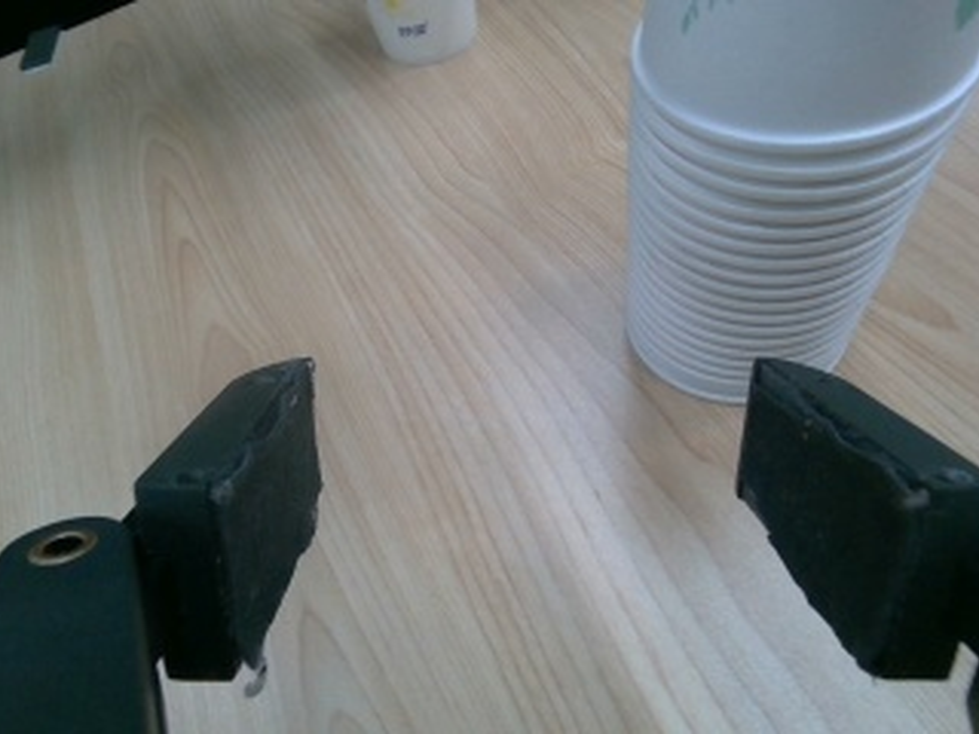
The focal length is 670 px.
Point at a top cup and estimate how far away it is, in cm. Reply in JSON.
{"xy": [793, 68], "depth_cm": 12.2}
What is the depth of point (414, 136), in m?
0.315
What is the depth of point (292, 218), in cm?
29.8
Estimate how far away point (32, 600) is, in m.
0.058
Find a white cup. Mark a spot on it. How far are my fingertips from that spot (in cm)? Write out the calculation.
Where the fingertips would meet: pixel (528, 405), depth ≈ 11.2 cm
White cup: pixel (420, 32), depth ≈ 32.9 cm
Ahead = object depth − fingertip depth = 32.9 − 11.2 = 21.7 cm
Right of the fingertips ≈ -3.6 cm
Down from the fingertips ≈ -17.3 cm
Straight-line distance = √(ahead² + right² + down²) = √(21.7² + (-3.6)² + (-17.3)²) = 28.0 cm
